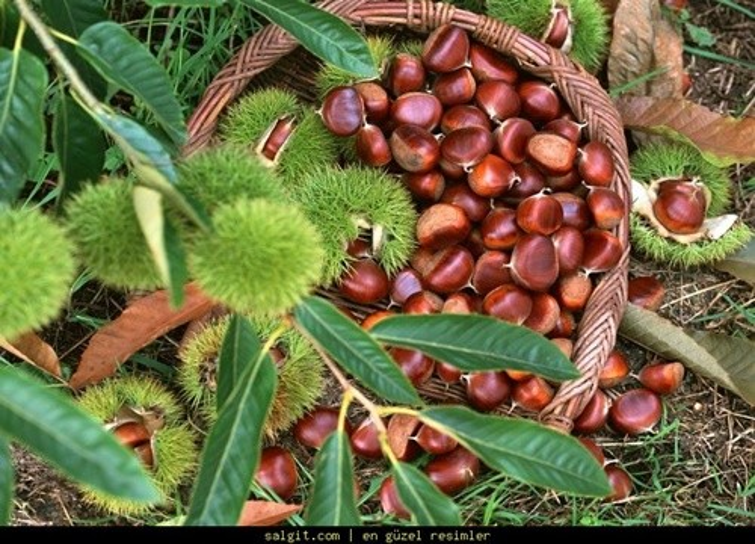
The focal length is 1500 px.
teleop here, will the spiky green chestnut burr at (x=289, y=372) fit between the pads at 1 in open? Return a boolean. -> false
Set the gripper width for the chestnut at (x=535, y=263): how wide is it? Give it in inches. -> 1.1 in
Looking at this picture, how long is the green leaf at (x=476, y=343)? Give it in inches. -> 3.6 in
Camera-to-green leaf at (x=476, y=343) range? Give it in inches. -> 26.6 in
